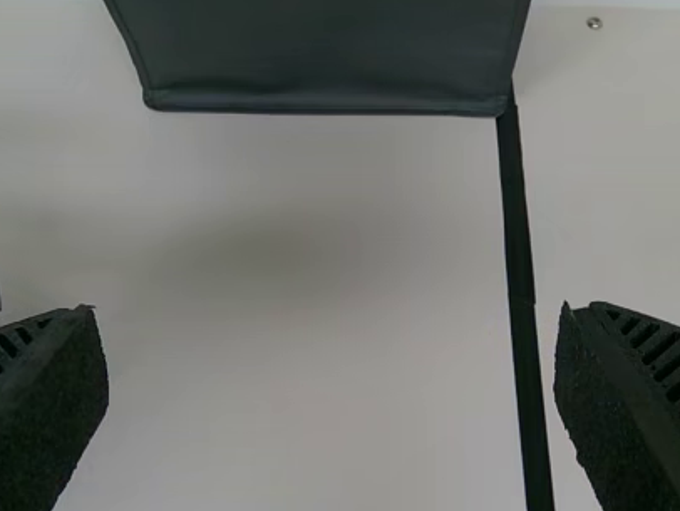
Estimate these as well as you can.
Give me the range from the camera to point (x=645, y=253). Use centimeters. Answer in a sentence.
In this image, the depth of point (x=645, y=253) is roughly 47.3 cm.

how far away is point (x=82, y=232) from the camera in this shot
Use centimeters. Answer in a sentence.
The depth of point (x=82, y=232) is 50.1 cm.

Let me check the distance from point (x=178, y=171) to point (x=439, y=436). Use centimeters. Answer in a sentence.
From point (x=178, y=171) to point (x=439, y=436) it is 28.2 cm.

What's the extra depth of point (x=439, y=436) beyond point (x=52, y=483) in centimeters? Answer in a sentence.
Behind point (x=52, y=483), at a greater camera distance, sits point (x=439, y=436), by 32.3 cm.

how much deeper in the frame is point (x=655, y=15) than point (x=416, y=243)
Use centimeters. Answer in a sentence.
Along the optical axis, point (x=655, y=15) is offset behind point (x=416, y=243) by 9.6 cm.

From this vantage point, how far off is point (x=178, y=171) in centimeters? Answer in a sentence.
The camera's distance to point (x=178, y=171) comes out to 52.2 cm.

